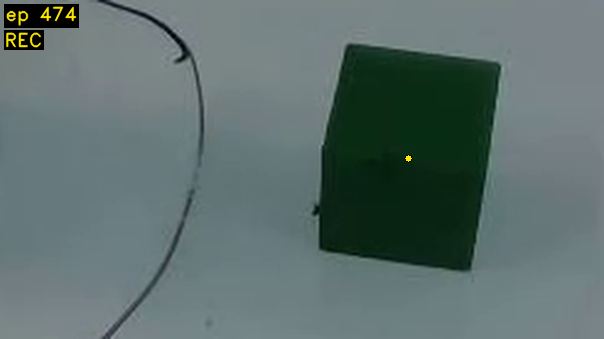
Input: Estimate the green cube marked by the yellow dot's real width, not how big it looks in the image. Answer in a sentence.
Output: The real-world width of the green cube marked by the yellow dot is close to 49 millimetres.
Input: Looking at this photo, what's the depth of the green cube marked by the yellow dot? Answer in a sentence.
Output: The camera depth at the green cube marked by the yellow dot is 445 millimetres.
